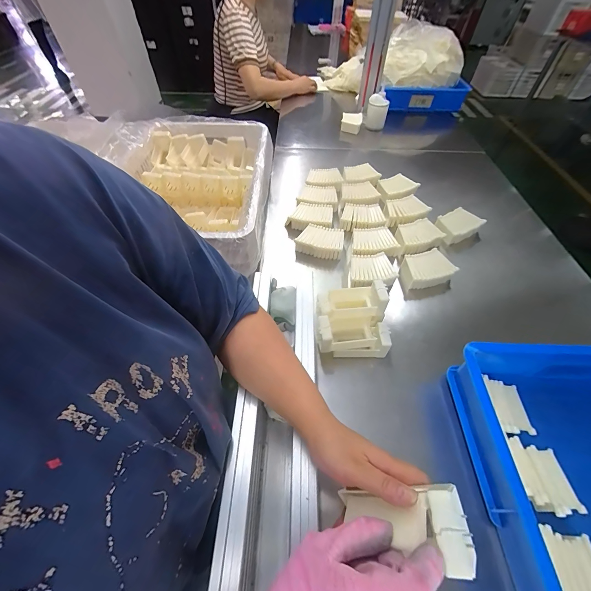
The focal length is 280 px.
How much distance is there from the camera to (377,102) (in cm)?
111.9

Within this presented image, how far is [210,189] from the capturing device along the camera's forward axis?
77.9cm

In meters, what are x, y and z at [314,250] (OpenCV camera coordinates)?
(0.048, -0.112, 0.692)

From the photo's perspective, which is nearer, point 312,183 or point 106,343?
point 106,343

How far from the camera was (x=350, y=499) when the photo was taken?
0.269m

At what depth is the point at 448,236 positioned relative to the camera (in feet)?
2.341

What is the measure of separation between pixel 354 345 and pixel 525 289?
799mm

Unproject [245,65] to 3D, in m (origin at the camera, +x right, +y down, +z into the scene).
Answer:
(-0.224, -1.039, 1.261)

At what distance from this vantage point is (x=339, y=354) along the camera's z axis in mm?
525

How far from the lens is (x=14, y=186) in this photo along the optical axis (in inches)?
6.09

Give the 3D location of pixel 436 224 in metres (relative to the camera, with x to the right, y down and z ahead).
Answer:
(0.373, -0.187, 0.736)

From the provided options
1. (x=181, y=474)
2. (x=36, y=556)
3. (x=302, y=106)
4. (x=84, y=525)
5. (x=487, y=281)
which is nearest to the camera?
(x=36, y=556)

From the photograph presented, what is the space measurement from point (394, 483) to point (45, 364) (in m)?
0.268

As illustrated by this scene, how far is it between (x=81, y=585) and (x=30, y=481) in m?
0.065

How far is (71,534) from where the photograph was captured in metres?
0.161

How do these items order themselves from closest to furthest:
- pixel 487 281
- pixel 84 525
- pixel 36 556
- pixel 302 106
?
pixel 36 556, pixel 84 525, pixel 487 281, pixel 302 106

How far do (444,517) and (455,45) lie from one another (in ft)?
5.796

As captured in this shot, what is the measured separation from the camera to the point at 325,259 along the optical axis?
0.699m

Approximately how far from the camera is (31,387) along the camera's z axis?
6.15 inches

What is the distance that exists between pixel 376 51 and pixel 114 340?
1502 millimetres

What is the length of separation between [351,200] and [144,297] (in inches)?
27.78

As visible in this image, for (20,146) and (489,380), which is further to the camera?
(489,380)

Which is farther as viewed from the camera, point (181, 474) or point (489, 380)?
point (489, 380)
